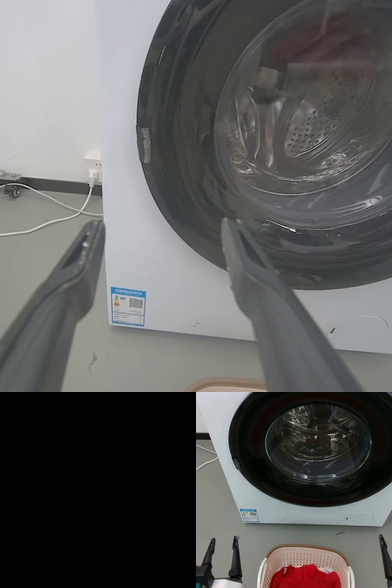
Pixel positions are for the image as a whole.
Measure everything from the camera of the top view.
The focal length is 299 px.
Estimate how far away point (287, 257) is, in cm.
47.0
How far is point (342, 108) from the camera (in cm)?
42.6
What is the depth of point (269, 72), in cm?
40.0
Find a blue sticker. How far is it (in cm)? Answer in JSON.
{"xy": [128, 305], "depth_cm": 62.3}
